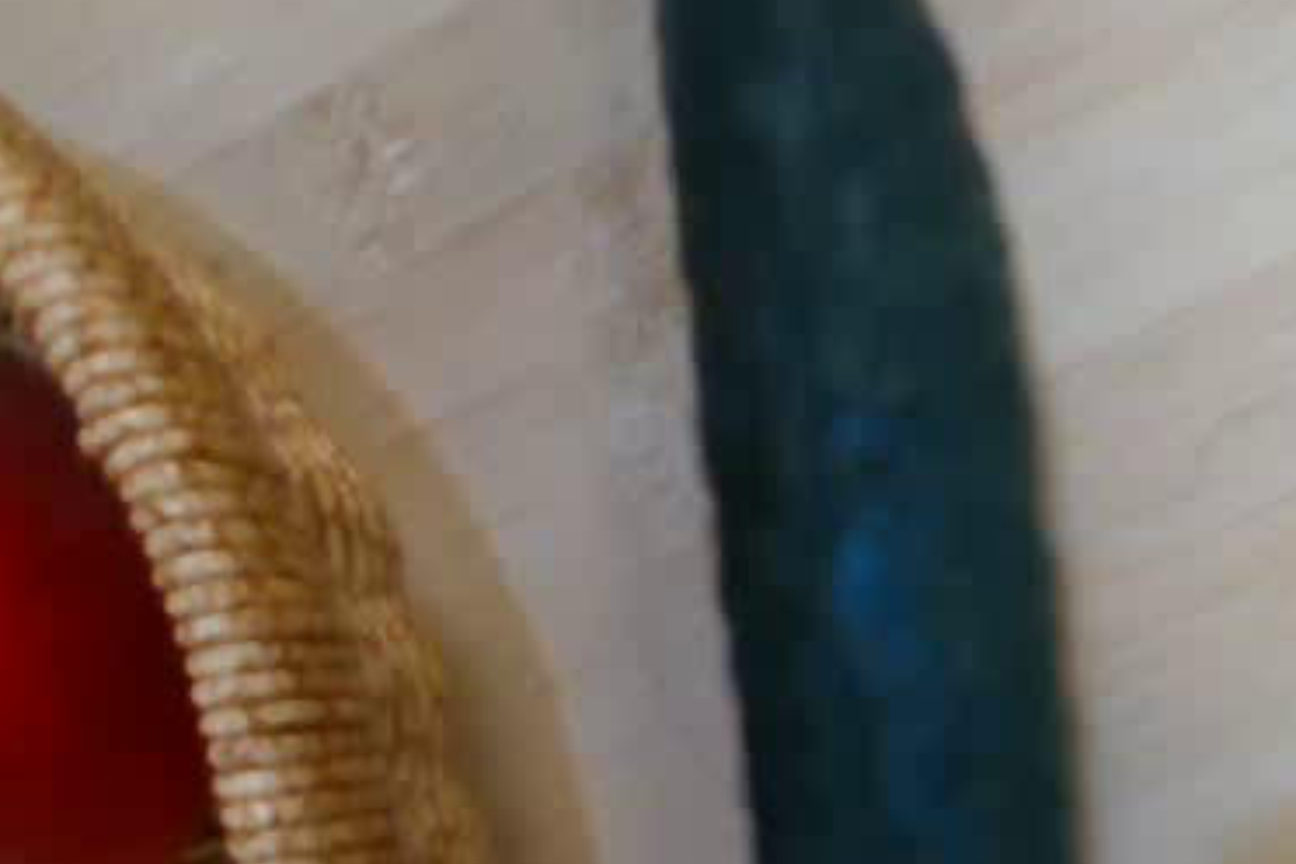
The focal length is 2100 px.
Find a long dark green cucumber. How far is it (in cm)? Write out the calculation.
Pixel: (869, 430)
Endpoints: (722, 581), (1043, 540)
Span in pixels = sqrt((1043 - 722)**2 + (581 - 540)**2) = 324 px
True span ~ 4.1 cm
Depth = focal length * true span / span in pixels = 2100 * 4.1 / 324 = 26.6 cm
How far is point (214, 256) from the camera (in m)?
0.286
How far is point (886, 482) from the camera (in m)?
0.251
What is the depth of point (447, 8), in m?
0.272
